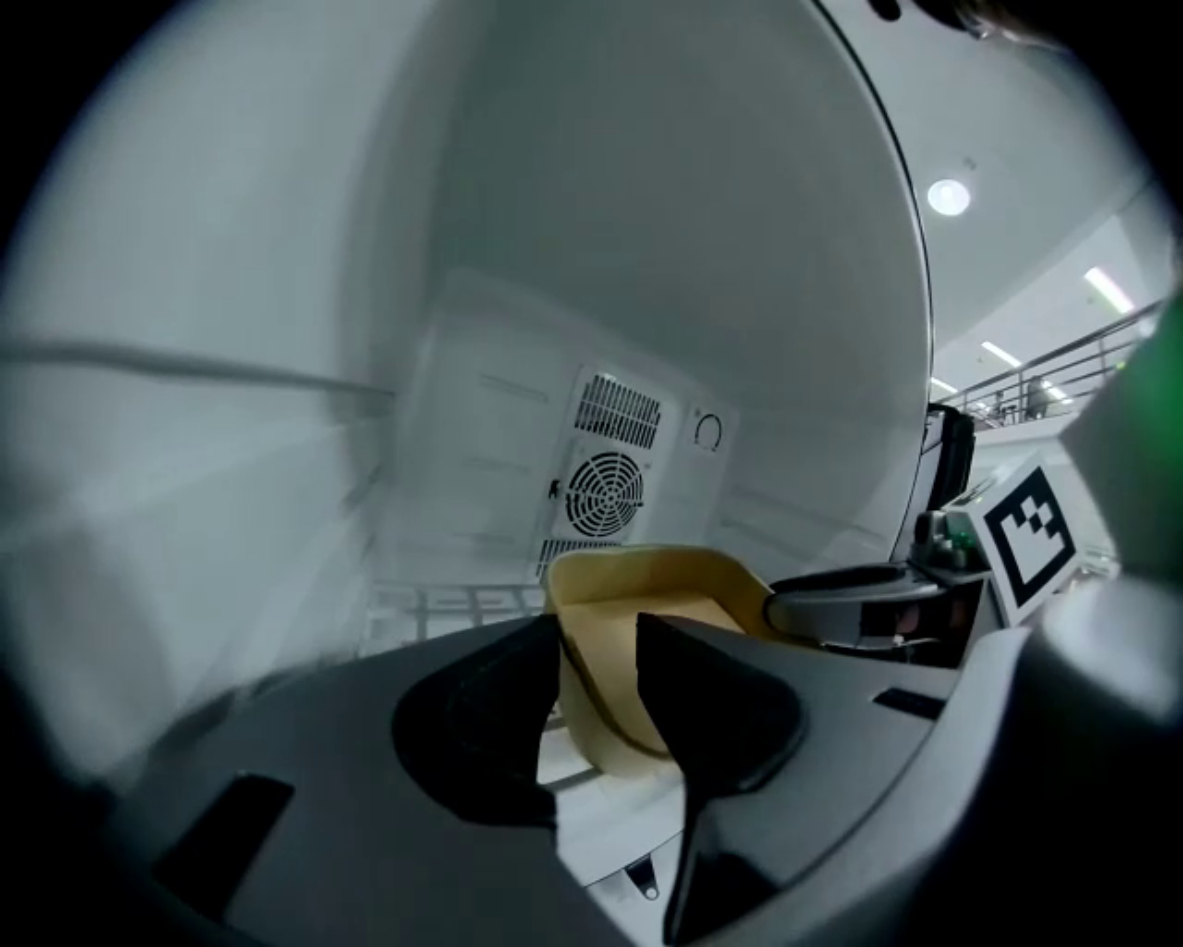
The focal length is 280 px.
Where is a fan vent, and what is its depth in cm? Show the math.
Position in the image: (618, 413)
Edges: (612, 437), (627, 387)
Size in pixels = √((627 - 612)² + (437 - 387)²) = 52 px
Real size ≈ 4.7 cm
Depth = focal length · real size / size in pixels = 280 · 4.7 / 52 = 25.3 cm
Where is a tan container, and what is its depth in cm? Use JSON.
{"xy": [597, 592], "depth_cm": 14.9}
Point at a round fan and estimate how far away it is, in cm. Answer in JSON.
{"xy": [605, 489], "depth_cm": 24.5}
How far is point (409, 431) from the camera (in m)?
0.166
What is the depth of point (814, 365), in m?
0.164
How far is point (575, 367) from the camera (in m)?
0.215
